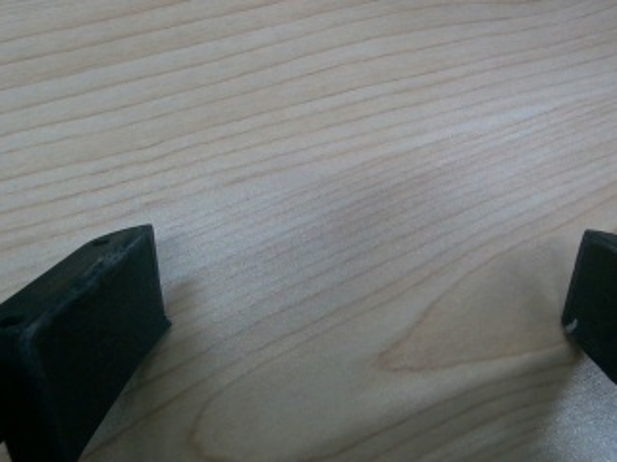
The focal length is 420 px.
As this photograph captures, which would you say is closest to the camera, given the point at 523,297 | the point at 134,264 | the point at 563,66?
the point at 134,264

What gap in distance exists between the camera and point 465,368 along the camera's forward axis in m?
0.093

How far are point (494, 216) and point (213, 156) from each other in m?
0.078

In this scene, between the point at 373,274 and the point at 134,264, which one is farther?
the point at 373,274

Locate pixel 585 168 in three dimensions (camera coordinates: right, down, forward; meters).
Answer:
(0.077, -0.018, 0.113)

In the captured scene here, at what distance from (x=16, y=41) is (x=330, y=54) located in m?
0.103

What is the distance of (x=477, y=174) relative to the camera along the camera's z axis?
11.3 cm

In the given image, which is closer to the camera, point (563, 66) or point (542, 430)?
point (542, 430)

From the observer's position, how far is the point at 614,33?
0.134m

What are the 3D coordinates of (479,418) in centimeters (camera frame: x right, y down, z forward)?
(3.7, 4.1, 8.8)

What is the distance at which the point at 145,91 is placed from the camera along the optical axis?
0.423ft

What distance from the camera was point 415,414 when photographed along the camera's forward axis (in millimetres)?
89

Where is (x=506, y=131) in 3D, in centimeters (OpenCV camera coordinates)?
(5.7, -2.9, 11.9)

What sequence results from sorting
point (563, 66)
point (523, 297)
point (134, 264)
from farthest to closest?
point (563, 66) → point (523, 297) → point (134, 264)

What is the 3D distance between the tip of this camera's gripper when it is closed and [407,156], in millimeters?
32

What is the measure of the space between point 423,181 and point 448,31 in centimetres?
5.9

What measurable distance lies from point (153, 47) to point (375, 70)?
7.2 cm

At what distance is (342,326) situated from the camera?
0.098 m

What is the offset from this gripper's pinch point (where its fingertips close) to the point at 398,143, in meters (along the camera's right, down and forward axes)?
(0.012, -0.033, 0.005)

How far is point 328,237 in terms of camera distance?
10.7cm

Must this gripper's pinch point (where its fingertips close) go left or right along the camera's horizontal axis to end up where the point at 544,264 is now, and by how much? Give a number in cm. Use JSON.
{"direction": "right", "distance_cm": 4.5}

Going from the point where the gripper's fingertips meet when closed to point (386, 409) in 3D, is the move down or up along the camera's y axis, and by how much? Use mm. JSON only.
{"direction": "down", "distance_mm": 31}

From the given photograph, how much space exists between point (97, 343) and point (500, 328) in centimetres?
8.4

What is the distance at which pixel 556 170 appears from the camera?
0.113 m

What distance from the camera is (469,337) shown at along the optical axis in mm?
96

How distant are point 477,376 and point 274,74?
0.334ft
